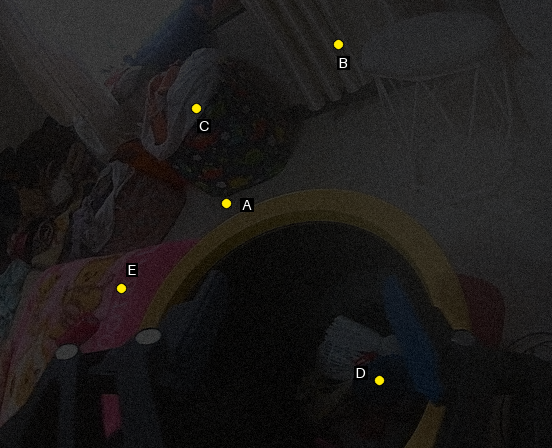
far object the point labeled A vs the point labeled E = the point labeled A
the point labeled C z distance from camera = 1007 mm
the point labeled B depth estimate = 997 mm
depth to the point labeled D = 261 mm
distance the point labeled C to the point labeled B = 596 mm
